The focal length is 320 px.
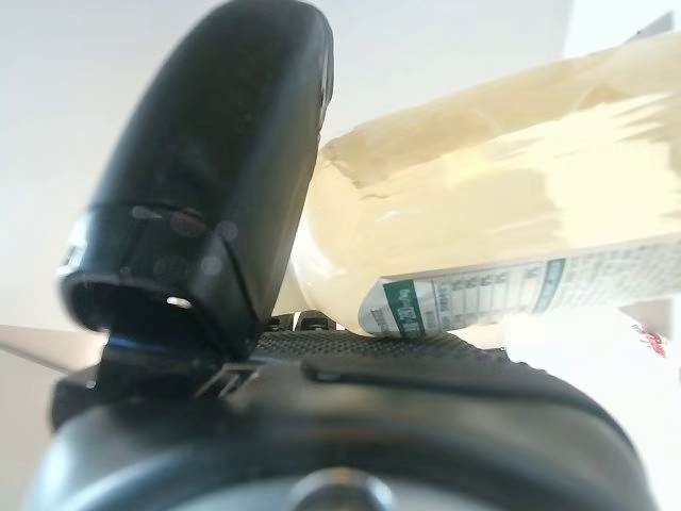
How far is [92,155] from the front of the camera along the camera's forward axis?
25.4cm
